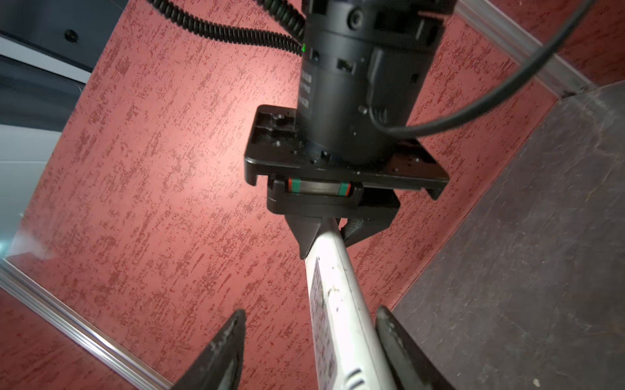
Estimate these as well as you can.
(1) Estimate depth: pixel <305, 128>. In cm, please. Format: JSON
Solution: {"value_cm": 10.4}
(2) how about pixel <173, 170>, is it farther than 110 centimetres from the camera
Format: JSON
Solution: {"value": false}
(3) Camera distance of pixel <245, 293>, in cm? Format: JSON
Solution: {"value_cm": 59.4}
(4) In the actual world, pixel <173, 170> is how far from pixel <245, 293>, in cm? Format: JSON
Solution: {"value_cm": 35.6}
